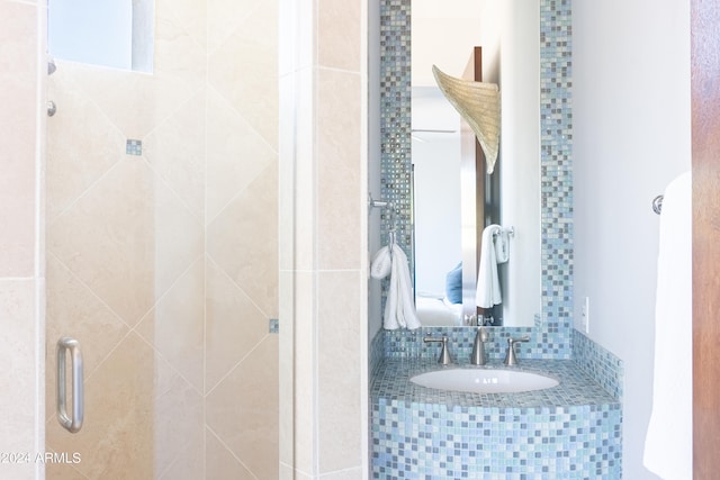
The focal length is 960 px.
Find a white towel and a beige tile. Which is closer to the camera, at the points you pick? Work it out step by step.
White towel: at (399, 295), depth ≈ 274.1 cm
Beige tile: at (340, 372), depth ≈ 224.1 cm
Depths: 224.1 < 274.1
Answer: beige tile
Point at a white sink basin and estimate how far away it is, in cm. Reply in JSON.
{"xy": [485, 380], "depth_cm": 274.5}
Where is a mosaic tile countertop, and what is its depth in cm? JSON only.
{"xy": [550, 397], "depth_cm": 246.2}
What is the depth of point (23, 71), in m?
1.759
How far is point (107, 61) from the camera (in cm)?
197.4
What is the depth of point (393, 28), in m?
2.930
